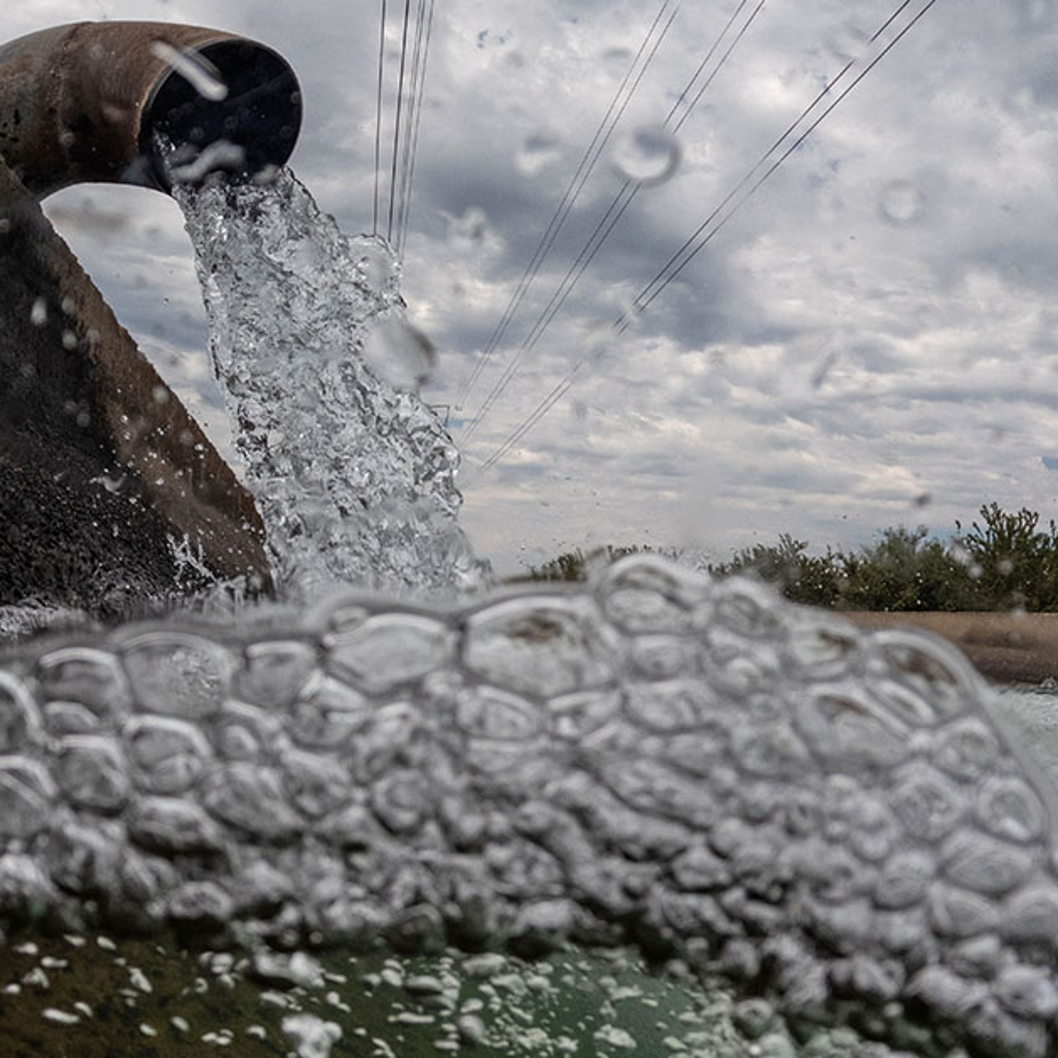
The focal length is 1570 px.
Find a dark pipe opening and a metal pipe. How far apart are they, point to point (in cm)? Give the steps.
Dark pipe opening: pixel (223, 120), depth ≈ 335.1 cm
Metal pipe: pixel (133, 103), depth ≈ 323.2 cm
Offset in the image plane ≈ 16.2 cm
Depth offset = 335.1 − 323.2 = 11.9 cm
Straight-line distance = √(offset in the image plane² + depth offset²) = √(16.2² + 11.9²) = 20.1 cm
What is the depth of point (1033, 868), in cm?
116.1
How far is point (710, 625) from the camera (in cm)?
124.1
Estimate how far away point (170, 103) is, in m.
3.281
